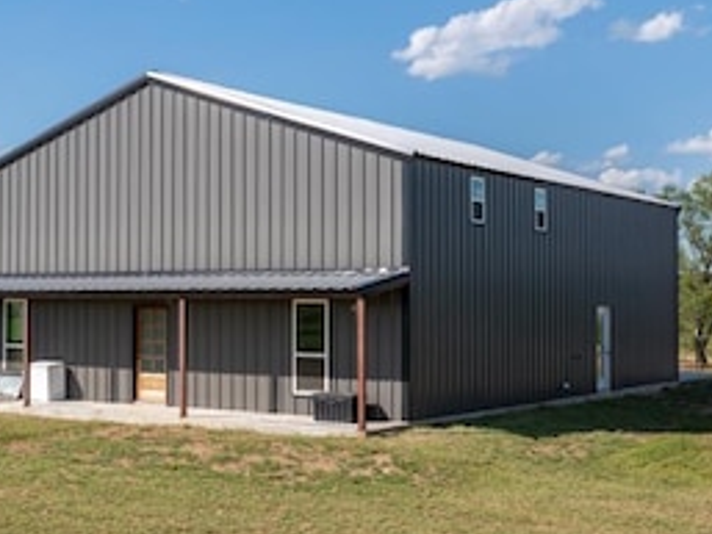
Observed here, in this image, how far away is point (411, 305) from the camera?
598 inches

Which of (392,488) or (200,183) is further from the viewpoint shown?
(200,183)

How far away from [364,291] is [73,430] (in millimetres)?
4651

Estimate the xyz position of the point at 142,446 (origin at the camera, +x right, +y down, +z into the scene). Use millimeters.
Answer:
(-2782, 2343, 12932)

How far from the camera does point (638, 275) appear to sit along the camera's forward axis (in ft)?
75.0

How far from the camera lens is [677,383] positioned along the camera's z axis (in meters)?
23.9

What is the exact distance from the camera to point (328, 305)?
15.7 m

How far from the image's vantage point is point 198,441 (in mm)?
13297

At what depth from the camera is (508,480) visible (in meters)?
11.6

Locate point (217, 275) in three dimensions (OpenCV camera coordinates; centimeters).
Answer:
(-229, 14, 1650)

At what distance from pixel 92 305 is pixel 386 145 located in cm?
633

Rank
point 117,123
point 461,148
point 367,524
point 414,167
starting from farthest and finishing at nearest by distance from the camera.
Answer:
point 461,148, point 117,123, point 414,167, point 367,524

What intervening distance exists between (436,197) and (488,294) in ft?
7.44

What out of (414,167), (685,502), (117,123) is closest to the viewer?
(685,502)

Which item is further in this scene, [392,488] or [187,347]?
[187,347]

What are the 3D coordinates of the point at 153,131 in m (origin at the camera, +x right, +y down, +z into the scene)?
(-3.58, -2.39, 17.62)

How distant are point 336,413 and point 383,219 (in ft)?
9.75

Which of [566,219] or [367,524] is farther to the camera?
[566,219]

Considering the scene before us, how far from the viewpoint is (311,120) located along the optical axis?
17268mm

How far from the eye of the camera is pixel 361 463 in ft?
39.6

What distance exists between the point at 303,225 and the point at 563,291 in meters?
6.07

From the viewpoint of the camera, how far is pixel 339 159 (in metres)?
15.7

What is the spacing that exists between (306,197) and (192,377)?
3608mm
